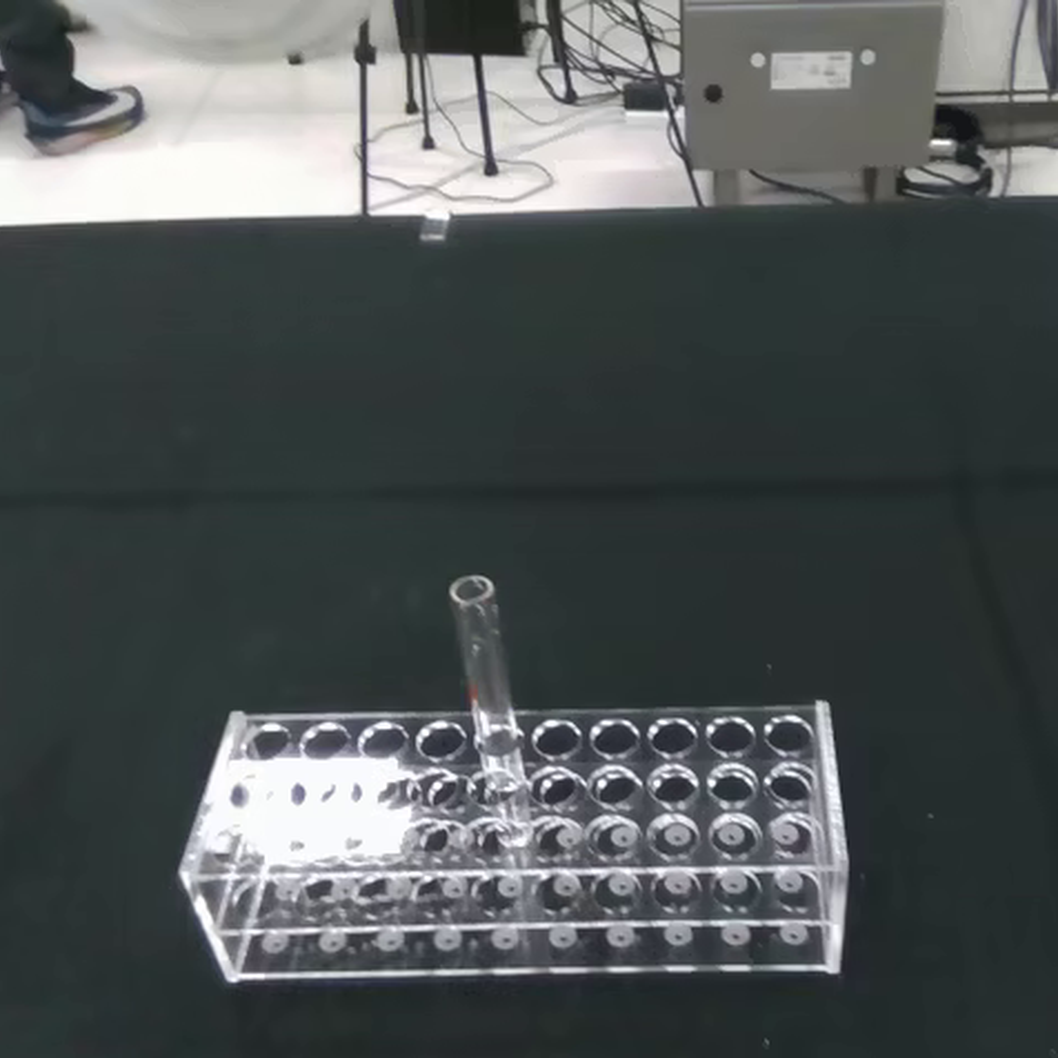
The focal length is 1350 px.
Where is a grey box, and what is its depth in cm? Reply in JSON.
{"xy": [814, 83], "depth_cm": 221.0}
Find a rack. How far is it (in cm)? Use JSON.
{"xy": [530, 843], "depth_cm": 55.3}
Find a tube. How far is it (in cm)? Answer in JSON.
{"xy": [483, 681], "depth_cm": 52.6}
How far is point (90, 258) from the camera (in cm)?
100.9
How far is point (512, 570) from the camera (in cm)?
74.0
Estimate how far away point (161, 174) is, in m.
2.80
